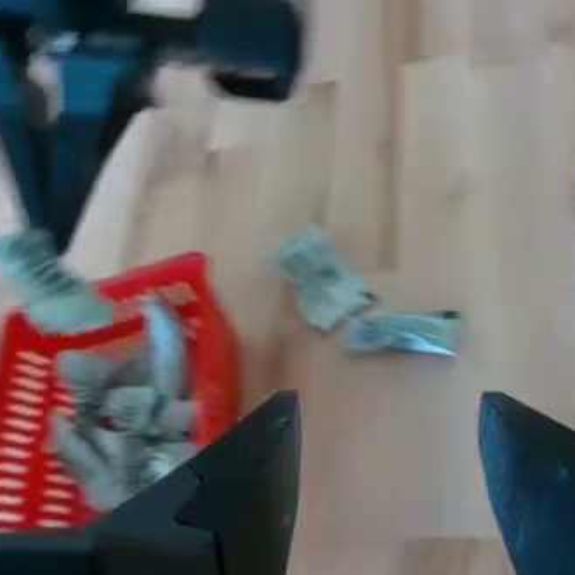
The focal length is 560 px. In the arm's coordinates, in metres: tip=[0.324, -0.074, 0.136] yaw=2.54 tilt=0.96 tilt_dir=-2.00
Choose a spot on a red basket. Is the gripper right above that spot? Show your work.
Red basket: pixel (25, 494)
Going straight down, the gripper lands at: (449, 551)
Offset right in the image ≈ -0.185 m
Offset up in the image ≈ 0.029 m
Image right, in the arm's axes = (cos(yaw), sin(yaw)) = (cos(2.54), sin(2.54)) = (-0.824, 0.566)
Image up, in the arm's axes = (-sin(yaw), cos(yaw)) = (-0.566, -0.824)
Move = offset right × image right + offset up × image up = -0.185 × (-0.824, 0.566) + 0.029 × (-0.566, -0.824) = (0.136, -0.129) m
Target = tip + move = (0.324, -0.074) + (0.136, -0.129) = (0.460, -0.203) m
Length of the move = √(0.136² + (-0.129)²) = 0.187 m
Lined up (within 0.02 m)? 0.187 ≥ 0.02, so no
